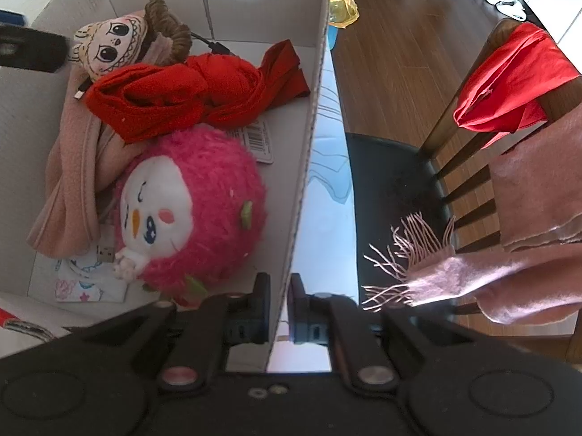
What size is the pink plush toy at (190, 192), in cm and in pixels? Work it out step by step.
True size ≈ 8.4 cm
Endpoints: (188, 291), (193, 127)
Size in the image = sqrt((193 - 188)^2 + (291 - 127)^2) = 164 px
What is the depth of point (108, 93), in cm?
15.1
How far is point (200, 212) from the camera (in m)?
0.15
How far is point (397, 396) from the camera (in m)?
0.05
